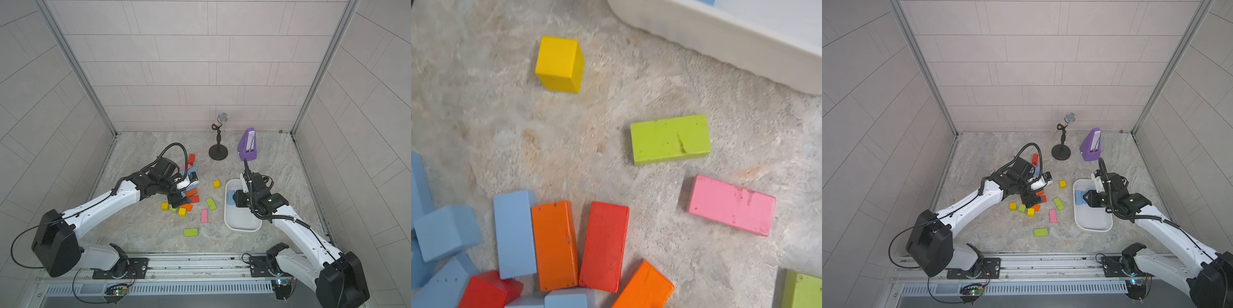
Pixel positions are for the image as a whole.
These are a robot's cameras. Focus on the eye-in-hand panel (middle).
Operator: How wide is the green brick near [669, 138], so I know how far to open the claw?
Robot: 3.0 cm
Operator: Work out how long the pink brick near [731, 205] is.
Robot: 6.3 cm
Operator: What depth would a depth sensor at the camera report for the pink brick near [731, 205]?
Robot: 21.0 cm
